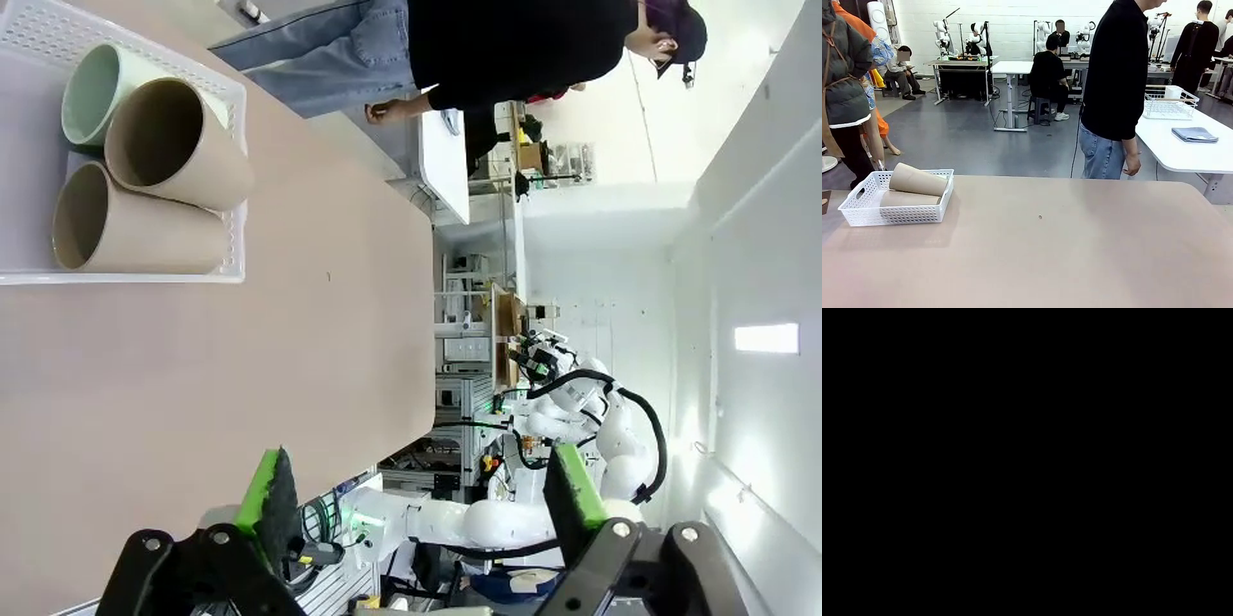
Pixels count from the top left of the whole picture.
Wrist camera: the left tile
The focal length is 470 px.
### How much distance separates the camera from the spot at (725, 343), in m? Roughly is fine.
3.04m.

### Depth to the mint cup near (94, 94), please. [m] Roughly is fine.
0.31m.

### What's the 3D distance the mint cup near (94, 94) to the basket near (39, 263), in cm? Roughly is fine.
15cm.

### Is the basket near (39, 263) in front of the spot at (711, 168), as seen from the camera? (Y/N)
Y.

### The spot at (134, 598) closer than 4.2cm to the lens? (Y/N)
N.

